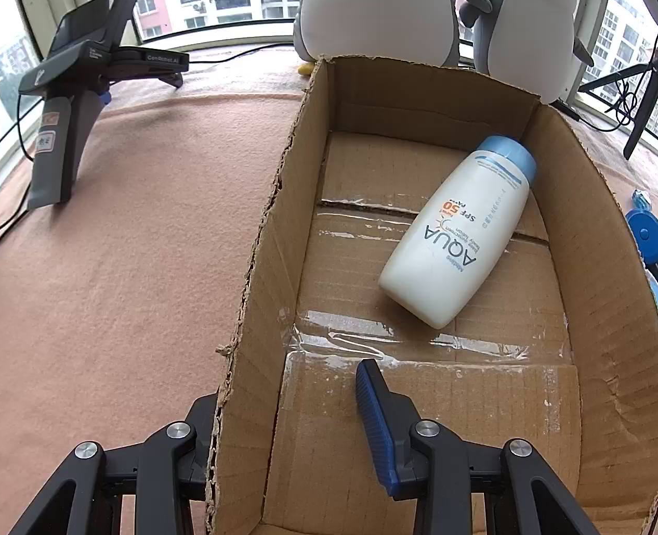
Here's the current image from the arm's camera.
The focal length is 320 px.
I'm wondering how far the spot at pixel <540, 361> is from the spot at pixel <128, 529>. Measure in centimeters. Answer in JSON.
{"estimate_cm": 21.6}

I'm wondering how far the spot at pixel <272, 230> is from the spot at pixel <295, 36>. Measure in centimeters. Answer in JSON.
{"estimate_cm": 29.9}

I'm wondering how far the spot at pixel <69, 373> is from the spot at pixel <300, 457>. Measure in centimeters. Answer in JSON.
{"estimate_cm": 13.0}

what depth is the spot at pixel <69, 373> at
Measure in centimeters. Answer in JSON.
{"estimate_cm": 12.3}

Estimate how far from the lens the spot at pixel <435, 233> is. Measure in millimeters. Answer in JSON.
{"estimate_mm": 140}

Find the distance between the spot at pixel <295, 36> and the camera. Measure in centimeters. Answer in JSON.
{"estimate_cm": 28.0}

